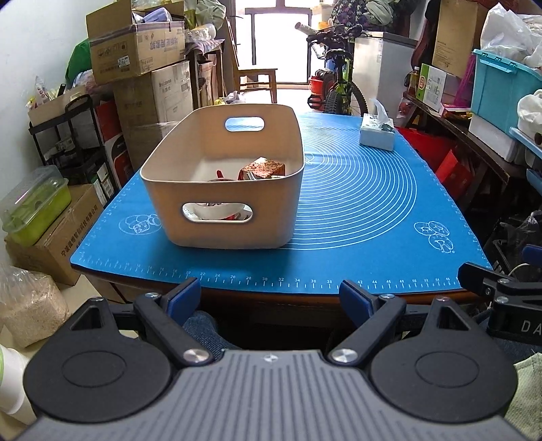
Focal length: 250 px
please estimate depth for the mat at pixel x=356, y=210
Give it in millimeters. The depth is 391 millimeters.
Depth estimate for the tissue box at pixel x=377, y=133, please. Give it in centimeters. 55 centimeters from the camera.
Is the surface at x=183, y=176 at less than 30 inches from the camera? Yes
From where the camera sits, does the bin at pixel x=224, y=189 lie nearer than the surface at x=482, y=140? Yes
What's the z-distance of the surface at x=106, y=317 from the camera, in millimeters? The depth is 70 millimeters.
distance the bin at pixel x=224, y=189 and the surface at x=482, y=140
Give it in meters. I get 0.99 meters.
